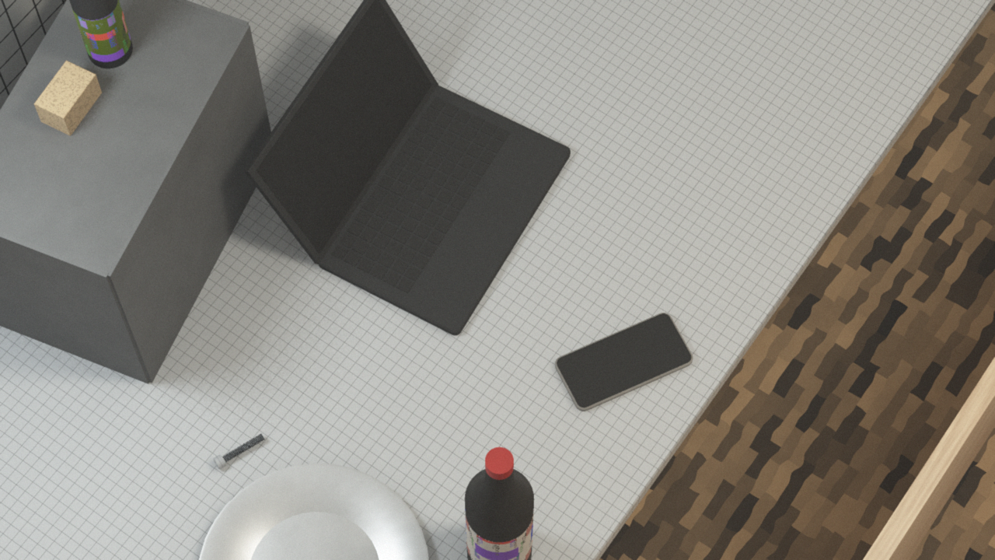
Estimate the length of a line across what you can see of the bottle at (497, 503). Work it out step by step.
Real size ≈ 7.4 cm
Endpoints: (465, 503), (533, 503)
Apparent size = 533 − 465 = 68 px
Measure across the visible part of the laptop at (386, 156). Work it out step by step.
Real size ≈ 33.3 cm
Endpoints: (297, 94), (513, 246)
Apparent size = √((513 − 297)² + (246 − 94)²) = 264 px
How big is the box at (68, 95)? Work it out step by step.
Real size ≈ 7.5 cm
Endpoints: (48, 124), (87, 70)
Apparent size = √((87 − 48)² + (124 − 70)²) = 67 px
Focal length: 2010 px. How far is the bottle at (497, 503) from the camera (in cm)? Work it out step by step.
Distance = focal length × real size ÷ apparent size = 2010 × 7.4 ÷ 68 = 218.7 cm
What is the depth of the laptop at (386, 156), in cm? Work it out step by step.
Distance = focal length × real size ÷ apparent size = 2010 × 33.3 ÷ 264 = 253.5 cm
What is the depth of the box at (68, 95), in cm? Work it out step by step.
Distance = focal length × real size ÷ apparent size = 2010 × 7.5 ÷ 67 = 225.0 cm
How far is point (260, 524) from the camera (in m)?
2.364
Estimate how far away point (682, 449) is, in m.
3.069
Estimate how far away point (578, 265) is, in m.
2.523
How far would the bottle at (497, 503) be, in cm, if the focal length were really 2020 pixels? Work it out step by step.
Distance = focal length × real size ÷ apparent size = 2020 × 7.4 ÷ 68 = 219.8 cm
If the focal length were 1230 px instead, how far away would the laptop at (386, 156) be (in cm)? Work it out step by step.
Distance = focal length × real size ÷ apparent size = 1230 × 33.3 ÷ 264 = 155.1 cm
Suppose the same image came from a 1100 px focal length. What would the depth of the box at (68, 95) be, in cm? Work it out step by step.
Distance = focal length × real size ÷ apparent size = 1100 × 7.5 ÷ 67 = 123.1 cm
